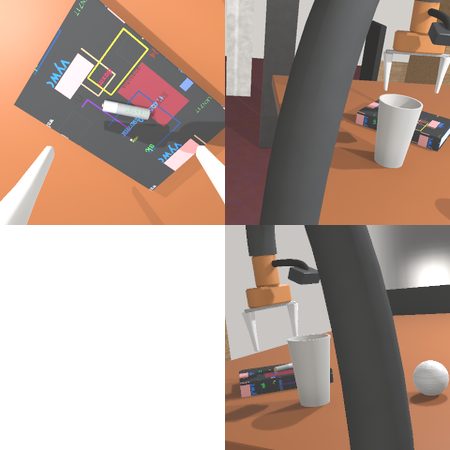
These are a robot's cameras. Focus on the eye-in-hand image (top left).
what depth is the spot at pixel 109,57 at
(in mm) 171 millimeters
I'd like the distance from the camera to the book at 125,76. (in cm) 17.7 centimeters
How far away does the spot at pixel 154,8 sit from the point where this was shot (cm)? 17.9 centimeters
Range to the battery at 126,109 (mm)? 180 millimeters
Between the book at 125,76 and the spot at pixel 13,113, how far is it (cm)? 14.0 centimeters
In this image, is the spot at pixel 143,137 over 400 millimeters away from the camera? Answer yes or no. No
